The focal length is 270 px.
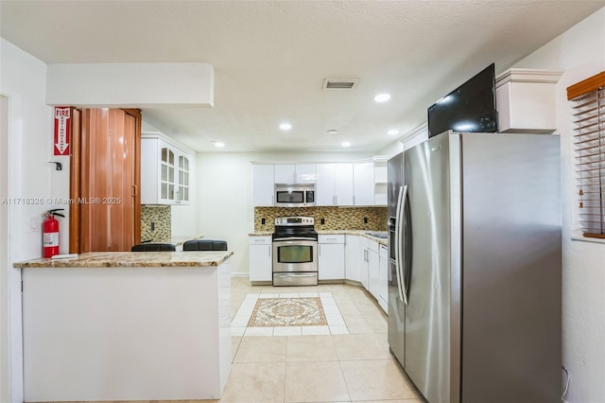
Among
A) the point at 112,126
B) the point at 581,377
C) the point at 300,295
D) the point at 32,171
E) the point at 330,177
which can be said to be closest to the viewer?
the point at 581,377

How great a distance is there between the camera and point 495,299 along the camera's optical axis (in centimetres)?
160

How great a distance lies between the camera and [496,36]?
172 centimetres

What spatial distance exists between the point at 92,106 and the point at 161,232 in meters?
2.30

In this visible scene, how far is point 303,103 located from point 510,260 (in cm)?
217

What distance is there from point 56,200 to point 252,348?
2058mm

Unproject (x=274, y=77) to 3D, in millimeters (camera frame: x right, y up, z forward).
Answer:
(-228, 1015, 2215)

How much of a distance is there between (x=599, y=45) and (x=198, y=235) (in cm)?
529

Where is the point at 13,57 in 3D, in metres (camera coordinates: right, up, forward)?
(-1.92, 0.96, 1.80)

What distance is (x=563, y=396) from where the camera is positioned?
168cm

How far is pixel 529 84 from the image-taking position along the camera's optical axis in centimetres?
174

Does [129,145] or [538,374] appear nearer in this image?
[538,374]

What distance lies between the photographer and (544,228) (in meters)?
1.62

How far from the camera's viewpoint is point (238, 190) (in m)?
5.18

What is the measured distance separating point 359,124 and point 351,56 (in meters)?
1.63

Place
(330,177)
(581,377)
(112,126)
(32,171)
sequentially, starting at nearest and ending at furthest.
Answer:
1. (581,377)
2. (32,171)
3. (112,126)
4. (330,177)

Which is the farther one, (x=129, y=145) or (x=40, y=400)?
(x=129, y=145)

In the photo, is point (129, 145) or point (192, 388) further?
point (129, 145)

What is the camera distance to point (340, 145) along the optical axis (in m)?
4.74

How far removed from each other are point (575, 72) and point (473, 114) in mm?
551

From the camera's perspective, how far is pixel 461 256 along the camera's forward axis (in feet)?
5.19

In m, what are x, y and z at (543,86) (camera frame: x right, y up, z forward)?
(1.55, 0.74, 1.74)

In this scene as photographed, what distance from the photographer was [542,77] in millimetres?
1725
